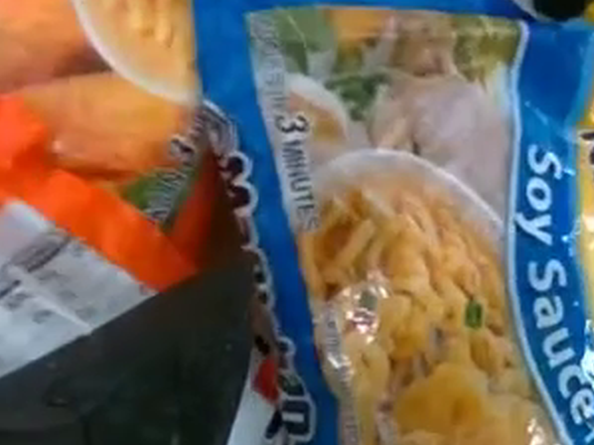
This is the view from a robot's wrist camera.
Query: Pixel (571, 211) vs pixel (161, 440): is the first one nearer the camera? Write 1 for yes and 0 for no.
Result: 0
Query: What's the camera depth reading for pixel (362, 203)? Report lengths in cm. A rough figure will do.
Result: It's 11 cm away.
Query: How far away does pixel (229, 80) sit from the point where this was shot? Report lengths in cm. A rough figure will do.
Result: Somewhere near 11 cm.
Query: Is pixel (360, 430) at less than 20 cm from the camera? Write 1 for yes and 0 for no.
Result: 1
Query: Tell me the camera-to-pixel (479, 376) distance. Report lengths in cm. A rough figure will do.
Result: I'd say 11 cm.
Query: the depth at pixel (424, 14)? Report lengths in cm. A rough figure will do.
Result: Somewhere near 12 cm.
